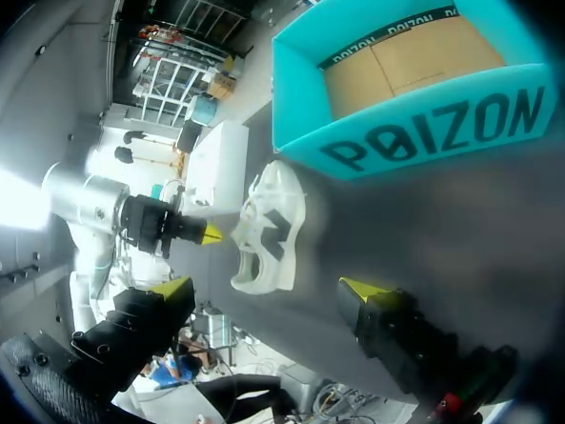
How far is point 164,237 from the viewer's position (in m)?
0.31

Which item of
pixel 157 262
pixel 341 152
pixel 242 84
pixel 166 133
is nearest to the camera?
pixel 341 152

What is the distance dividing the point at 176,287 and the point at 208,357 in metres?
2.99

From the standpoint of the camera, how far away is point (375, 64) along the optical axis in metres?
0.28

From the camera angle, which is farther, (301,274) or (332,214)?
(301,274)

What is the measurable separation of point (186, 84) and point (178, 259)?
374.3 centimetres

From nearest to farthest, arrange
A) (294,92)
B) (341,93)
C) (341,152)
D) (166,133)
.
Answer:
1. (341,152)
2. (294,92)
3. (341,93)
4. (166,133)

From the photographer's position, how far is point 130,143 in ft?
11.83

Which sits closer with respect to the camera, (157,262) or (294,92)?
(294,92)

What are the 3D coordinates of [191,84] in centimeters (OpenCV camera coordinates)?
(-163.3, -236.9, 289.9)

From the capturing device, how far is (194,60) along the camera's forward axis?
2.28 metres

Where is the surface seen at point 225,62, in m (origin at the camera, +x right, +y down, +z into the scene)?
(-0.900, -2.484, 2.562)

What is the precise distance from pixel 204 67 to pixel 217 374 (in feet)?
16.11

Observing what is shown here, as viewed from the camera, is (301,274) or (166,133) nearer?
(301,274)

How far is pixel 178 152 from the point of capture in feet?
14.37

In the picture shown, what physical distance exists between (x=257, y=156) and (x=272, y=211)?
25.1 cm

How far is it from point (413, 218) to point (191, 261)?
1.01 meters

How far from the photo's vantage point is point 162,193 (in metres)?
1.20

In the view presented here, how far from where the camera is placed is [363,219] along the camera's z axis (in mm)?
310

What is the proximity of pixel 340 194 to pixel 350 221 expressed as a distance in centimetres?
5.2

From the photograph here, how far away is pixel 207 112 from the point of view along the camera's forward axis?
3.23m

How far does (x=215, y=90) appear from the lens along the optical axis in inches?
108.48

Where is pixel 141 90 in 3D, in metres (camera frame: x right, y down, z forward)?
(-2.755, -2.417, 2.720)
